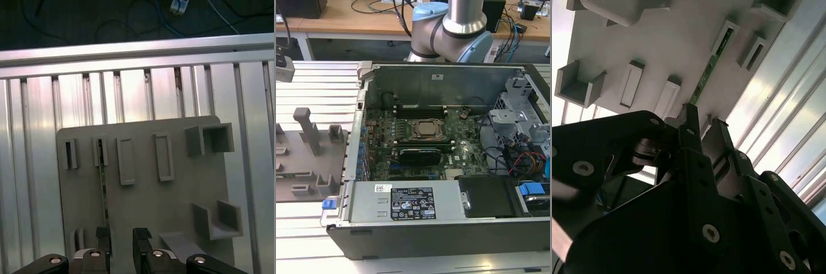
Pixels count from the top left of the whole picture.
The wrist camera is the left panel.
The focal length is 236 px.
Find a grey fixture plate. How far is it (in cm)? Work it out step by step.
Position in the image: (155, 207)
Opposite edges: (61, 204), (226, 191)
Apparent size = √((226 - 61)² + (204 - 191)²) = 166 px
Physical size ≈ 20.7 cm
Distance = focal length · physical size / apparent size = 236 · 20.7 / 166 = 29.4 cm
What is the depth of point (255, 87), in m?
0.307
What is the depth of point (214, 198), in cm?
29.2
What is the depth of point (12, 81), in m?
0.298
